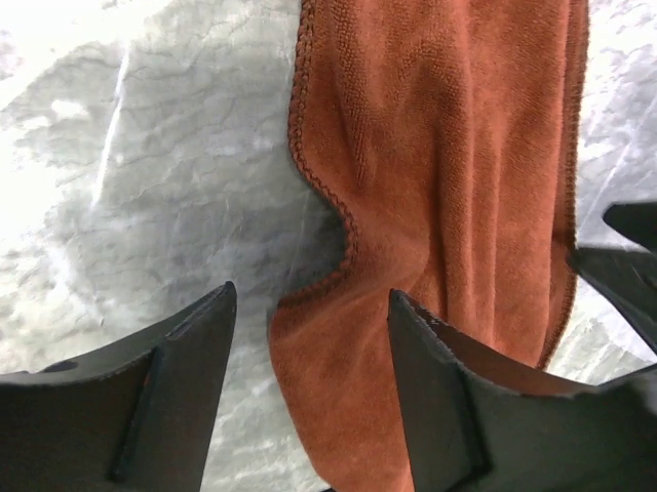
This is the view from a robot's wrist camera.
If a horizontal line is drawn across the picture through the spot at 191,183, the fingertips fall below it.
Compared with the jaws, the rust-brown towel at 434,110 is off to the right.
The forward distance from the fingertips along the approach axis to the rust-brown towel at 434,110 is 6 cm.
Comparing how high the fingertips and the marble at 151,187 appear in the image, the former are lower.
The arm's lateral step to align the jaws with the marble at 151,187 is 5 cm to the left.
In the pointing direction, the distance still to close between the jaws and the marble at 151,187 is 2 cm.
